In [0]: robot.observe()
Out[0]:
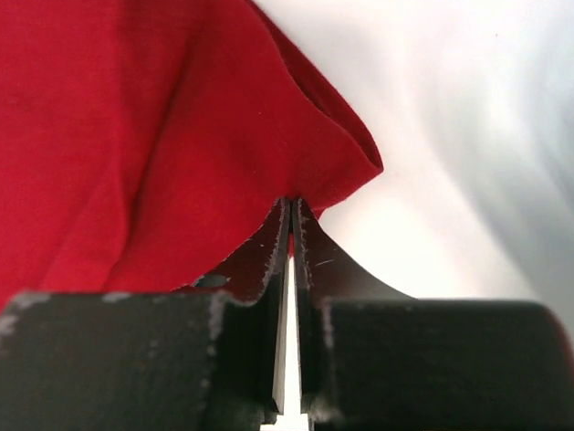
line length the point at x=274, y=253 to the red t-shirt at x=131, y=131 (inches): 6
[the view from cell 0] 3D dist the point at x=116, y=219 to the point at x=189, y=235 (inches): 2
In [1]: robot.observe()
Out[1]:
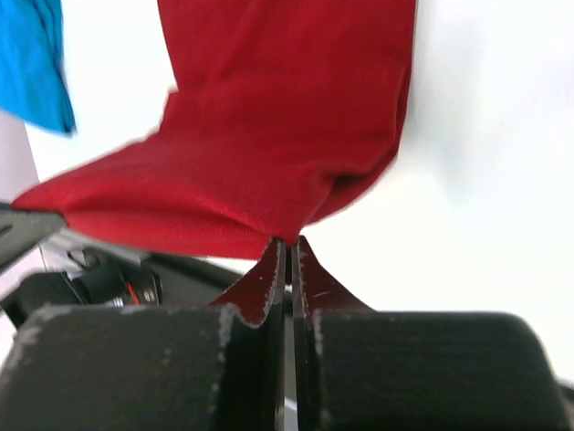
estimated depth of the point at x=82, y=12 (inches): 18
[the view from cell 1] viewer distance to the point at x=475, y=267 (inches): 11
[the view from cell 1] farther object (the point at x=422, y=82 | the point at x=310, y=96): point at x=310, y=96
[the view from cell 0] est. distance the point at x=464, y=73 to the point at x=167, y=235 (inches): 7
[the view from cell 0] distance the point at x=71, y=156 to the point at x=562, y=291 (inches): 11
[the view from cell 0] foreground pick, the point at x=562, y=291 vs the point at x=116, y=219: point at x=562, y=291
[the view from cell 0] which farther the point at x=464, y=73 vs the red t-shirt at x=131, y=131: red t-shirt at x=131, y=131
